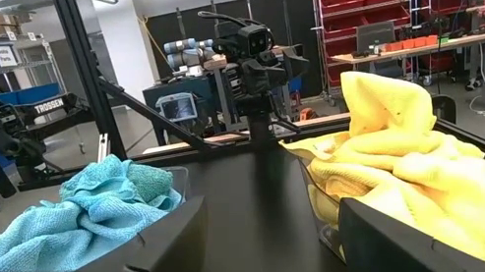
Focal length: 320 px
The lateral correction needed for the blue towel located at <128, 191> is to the left.
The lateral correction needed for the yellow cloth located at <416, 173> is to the right.
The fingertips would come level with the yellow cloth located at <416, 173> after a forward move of 15 cm.
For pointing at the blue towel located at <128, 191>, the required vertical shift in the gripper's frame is down.
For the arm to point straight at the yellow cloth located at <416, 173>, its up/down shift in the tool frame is 5 cm down.
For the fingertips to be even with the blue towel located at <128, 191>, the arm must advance 22 cm.
